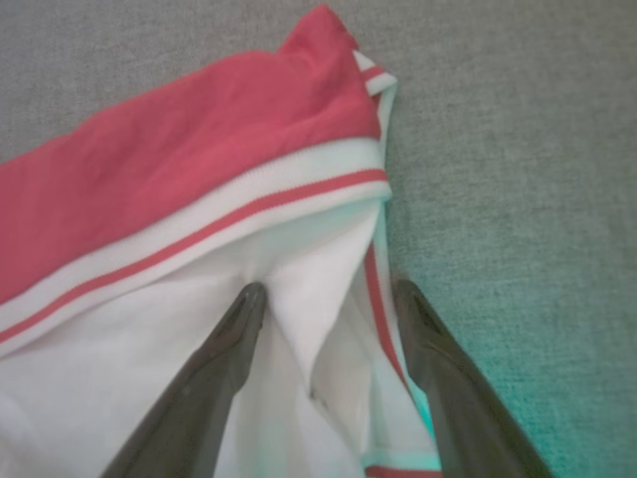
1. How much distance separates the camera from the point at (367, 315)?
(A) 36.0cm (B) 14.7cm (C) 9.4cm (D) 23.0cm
(C) 9.4cm
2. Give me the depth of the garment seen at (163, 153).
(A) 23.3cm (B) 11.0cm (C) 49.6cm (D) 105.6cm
(B) 11.0cm
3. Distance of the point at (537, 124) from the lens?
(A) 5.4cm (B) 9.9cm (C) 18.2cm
(B) 9.9cm
